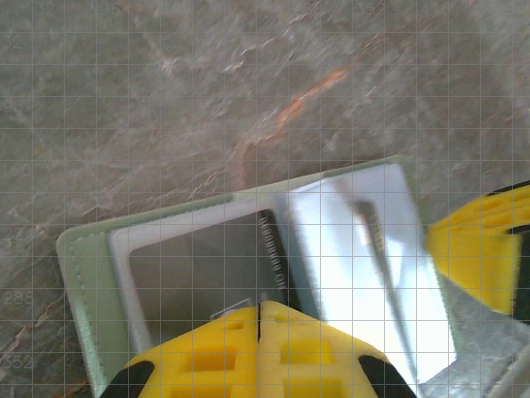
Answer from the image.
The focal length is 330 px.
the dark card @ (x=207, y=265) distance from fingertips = 2.8 cm
